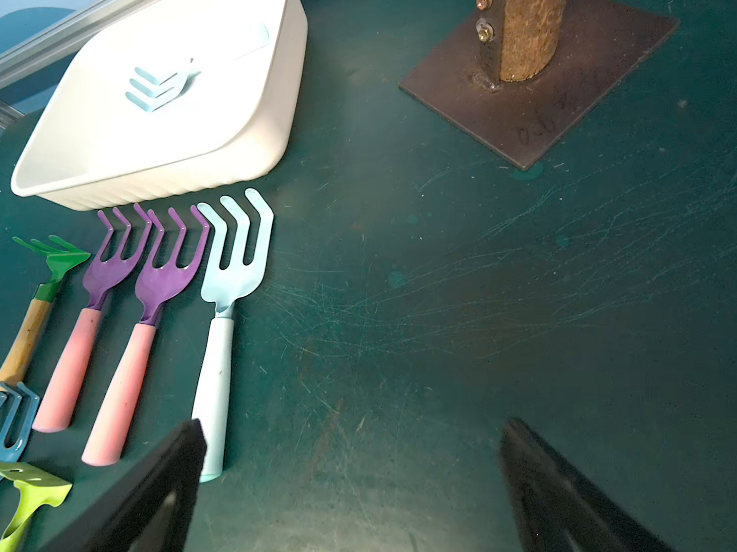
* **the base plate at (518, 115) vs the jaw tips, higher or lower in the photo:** higher
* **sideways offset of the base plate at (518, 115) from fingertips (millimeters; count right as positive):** 134
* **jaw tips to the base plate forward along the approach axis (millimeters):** 217
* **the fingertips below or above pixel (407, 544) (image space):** above
